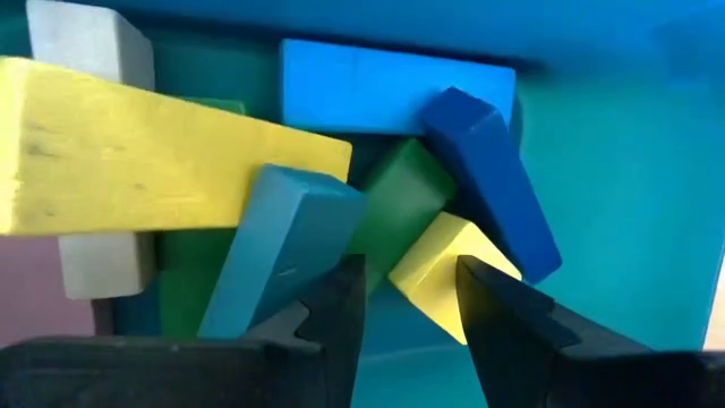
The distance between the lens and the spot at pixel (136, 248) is 8.4 cm.
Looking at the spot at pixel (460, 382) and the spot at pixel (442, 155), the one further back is the spot at pixel (460, 382).
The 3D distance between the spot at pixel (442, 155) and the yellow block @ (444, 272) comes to 3.5 cm.
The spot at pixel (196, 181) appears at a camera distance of 7.1 cm.
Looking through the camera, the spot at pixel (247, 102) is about 10.9 cm away.
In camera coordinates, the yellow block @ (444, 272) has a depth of 10.8 cm.
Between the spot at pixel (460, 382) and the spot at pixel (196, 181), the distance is 13.9 cm.
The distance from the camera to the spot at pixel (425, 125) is 10.6 cm.
